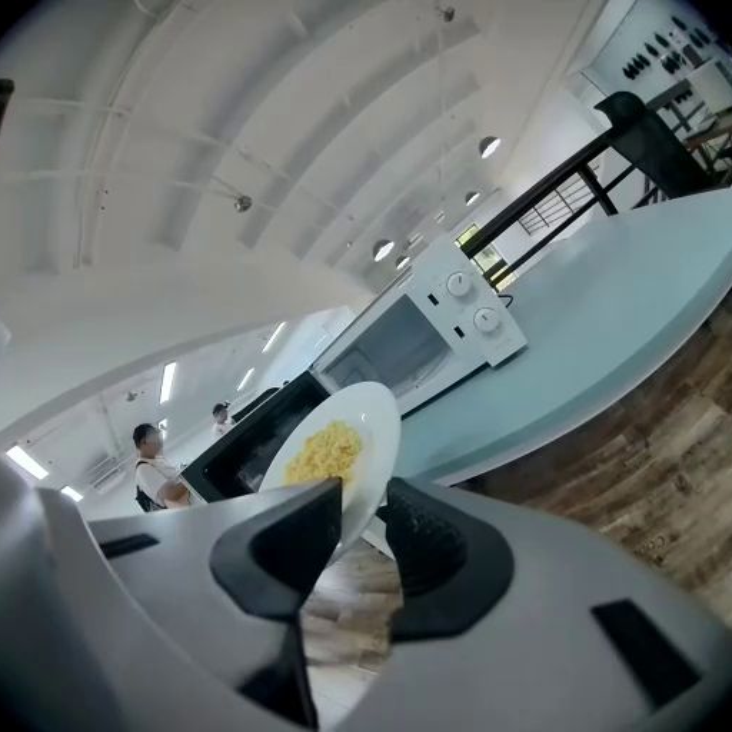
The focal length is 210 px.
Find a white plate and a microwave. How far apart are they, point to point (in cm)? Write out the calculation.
White plate: pixel (366, 405), depth ≈ 15.1 cm
Microwave: pixel (439, 323), depth ≈ 40.2 cm
Offset across the image ≈ 18.7 cm
Depth offset = 40.2 − 15.1 = 25.1 cm
Distance = √(offset across the image² + depth offset²) = √(18.7² + 25.1²) = 31.3 cm
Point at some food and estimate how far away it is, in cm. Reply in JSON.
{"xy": [328, 453], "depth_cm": 14.9}
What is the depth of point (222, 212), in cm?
220.6
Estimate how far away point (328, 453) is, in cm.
14.9
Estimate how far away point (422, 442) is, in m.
0.379
